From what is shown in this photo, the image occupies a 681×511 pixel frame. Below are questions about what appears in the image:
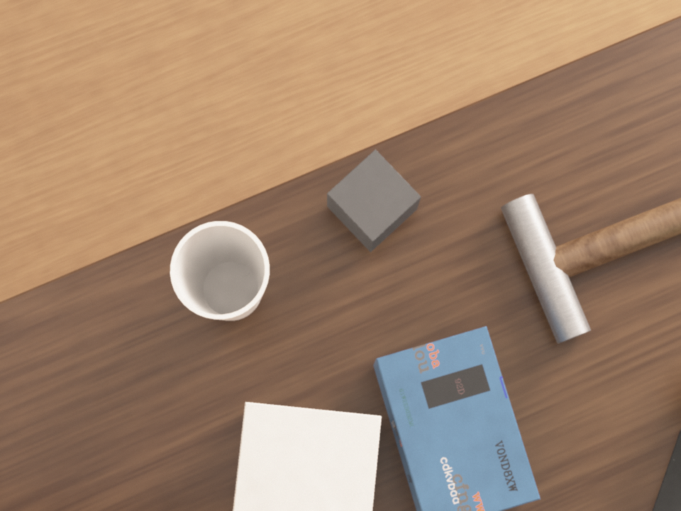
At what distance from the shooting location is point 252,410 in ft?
2.914

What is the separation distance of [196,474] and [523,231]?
301mm

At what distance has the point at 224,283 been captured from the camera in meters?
0.972

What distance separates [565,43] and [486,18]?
0.114 meters

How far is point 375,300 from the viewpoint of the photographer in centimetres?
97.5

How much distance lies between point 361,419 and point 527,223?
0.197 m

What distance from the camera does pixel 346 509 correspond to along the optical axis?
878 mm

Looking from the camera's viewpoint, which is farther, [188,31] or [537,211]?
[188,31]

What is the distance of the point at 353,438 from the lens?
886 millimetres

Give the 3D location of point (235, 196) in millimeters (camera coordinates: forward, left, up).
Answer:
(1754, 143, 80)

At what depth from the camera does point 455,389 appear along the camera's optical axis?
2.960 feet

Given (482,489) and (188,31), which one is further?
(188,31)

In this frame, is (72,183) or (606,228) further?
(72,183)

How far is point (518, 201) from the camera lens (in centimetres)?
96.1

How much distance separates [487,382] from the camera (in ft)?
2.963

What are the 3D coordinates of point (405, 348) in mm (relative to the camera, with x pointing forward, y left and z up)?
(969, -49, -70)

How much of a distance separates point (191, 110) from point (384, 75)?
269 mm
